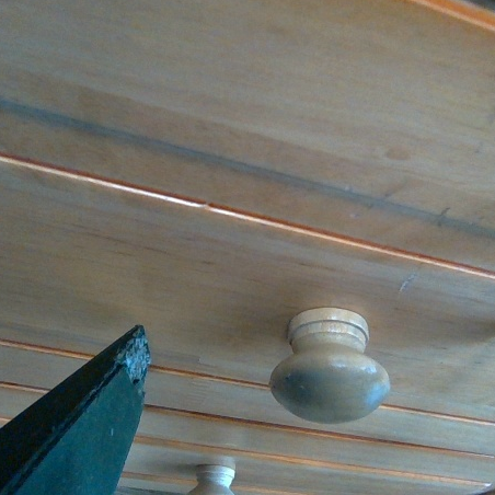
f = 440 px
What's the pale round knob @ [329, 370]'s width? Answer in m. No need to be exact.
It's about 0.02 m across.

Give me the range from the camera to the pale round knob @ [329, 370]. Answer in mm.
It's 85 mm away.

